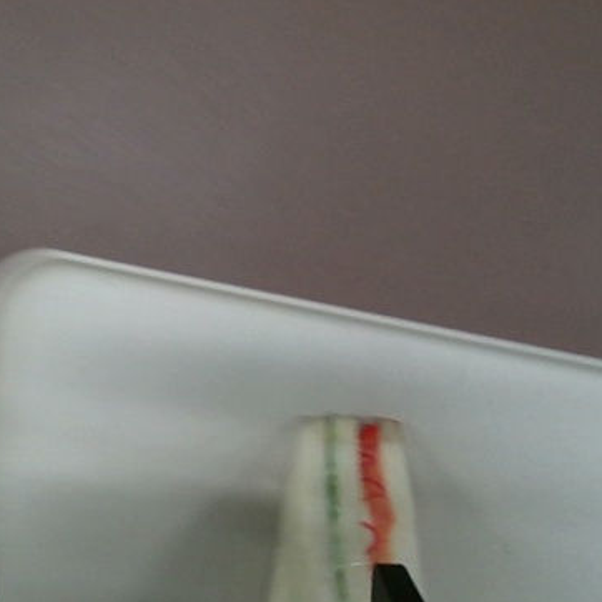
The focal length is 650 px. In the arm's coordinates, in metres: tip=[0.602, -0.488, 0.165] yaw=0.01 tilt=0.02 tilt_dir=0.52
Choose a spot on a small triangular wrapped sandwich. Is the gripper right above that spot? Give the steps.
Small triangular wrapped sandwich: at (340, 581)
Spot straight below the gripper: (202, 423)
Gap right in the picture: about 0.056 m
Gap up in the picture: about -0.050 m
Picture right, in the arm's axes = (cos(yaw), sin(yaw)) = (cos(0.01), sin(0.01)) = (1.000, 0.010)
Picture up, in the arm's axes = (-sin(yaw), cos(yaw)) = (-0.010, 1.000)
Move = gap right * picture right + gap up * picture up = 0.056 * (1.000, 0.010) + (-0.050) * (-0.010, 1.000) = (0.057, -0.049) m
Target = tip + move = (0.602, -0.488) + (0.057, -0.049) = (0.659, -0.537) m
Length of the move = sqrt(0.057^2 + (-0.049)^2) = 0.075 m
Lined up (within 0.02 m)? 0.075 >= 0.02, so no
